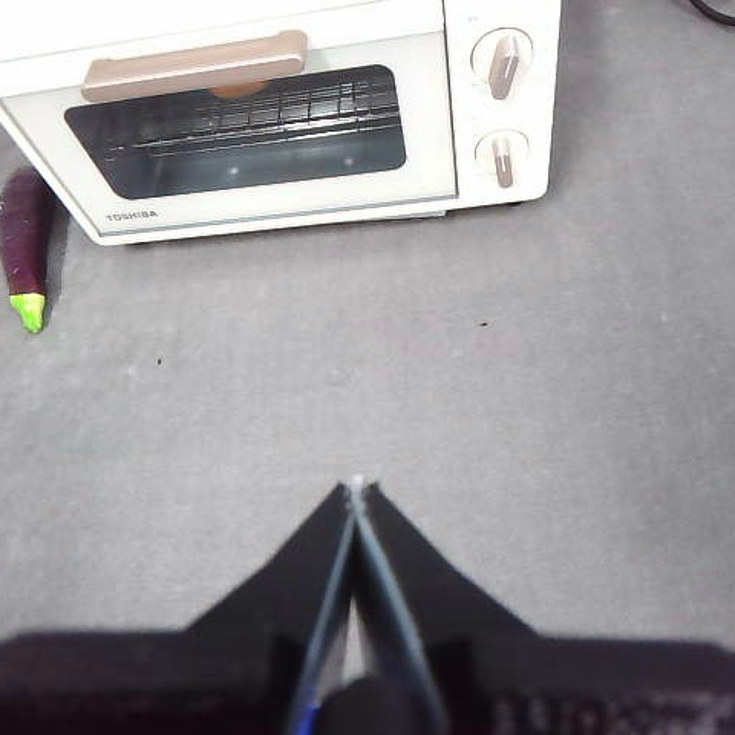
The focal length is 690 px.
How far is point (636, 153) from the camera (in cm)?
55.6
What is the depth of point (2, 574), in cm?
46.2
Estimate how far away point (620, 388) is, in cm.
46.0
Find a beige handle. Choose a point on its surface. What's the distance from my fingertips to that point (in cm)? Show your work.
Where the fingertips would meet: pixel (360, 498), depth ≈ 13.4 cm
Beige handle: pixel (254, 60), depth ≈ 38.9 cm
Forward = object depth - fingertip depth = 38.9 - 13.4 = 25.5 cm
Right of the fingertips ≈ -5.9 cm
Down from the fingertips ≈ -19.7 cm
Distance = √(forward² + right² + down²) = √(25.5² + (-5.9)² + (-19.7)²) = 32.8 cm
